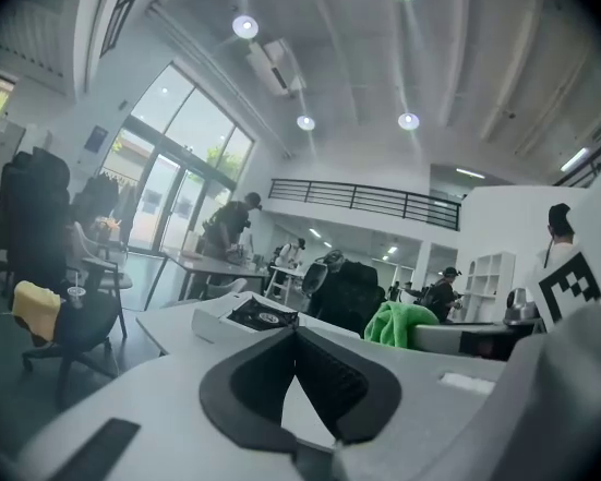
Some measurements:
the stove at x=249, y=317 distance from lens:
0.46 metres.
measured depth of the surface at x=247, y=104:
3.80 metres.
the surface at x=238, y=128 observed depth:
4.46 metres.
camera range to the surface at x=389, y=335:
0.16 metres.
